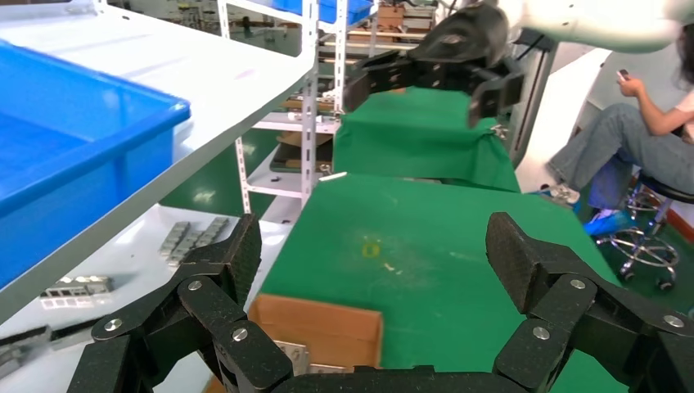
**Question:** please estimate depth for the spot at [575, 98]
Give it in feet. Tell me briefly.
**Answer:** Estimated at 5.3 feet.

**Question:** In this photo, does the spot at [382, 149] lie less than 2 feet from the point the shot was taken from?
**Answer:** No.

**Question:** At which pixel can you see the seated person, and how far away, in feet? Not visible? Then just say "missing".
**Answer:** [646, 131], 5.1 feet

